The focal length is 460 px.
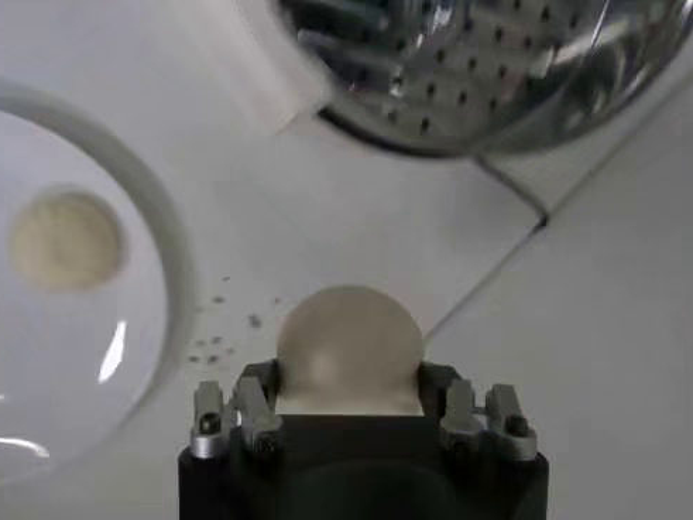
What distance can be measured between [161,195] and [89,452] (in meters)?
0.268

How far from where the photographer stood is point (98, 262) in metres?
0.399

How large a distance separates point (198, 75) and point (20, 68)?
14.1 centimetres

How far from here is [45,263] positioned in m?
0.391

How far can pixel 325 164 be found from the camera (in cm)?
45.3

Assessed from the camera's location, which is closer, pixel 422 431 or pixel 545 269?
pixel 422 431

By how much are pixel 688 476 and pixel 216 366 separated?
73.5cm

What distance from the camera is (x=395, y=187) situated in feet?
1.578

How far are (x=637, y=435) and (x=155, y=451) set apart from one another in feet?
2.116

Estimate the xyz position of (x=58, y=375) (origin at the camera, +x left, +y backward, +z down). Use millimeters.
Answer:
(267, -413, 106)

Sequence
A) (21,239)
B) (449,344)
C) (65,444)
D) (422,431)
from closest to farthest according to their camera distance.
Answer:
(422,431) < (21,239) < (65,444) < (449,344)

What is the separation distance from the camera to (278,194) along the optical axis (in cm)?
44.6

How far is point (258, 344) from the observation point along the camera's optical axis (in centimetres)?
47.4

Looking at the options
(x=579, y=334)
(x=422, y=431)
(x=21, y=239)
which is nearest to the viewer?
(x=422, y=431)

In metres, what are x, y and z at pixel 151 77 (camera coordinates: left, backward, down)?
(0.169, -0.392, -0.159)

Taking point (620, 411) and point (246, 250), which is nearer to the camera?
point (246, 250)

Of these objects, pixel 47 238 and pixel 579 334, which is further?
pixel 579 334

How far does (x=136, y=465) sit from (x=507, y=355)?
1.433 feet

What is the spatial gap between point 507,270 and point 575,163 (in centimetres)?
14.7

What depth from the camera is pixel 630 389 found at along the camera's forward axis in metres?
0.648

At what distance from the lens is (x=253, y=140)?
1.405ft

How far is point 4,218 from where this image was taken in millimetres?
375

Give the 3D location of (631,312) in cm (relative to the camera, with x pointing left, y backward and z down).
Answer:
(-37.3, -61.9, 6.9)
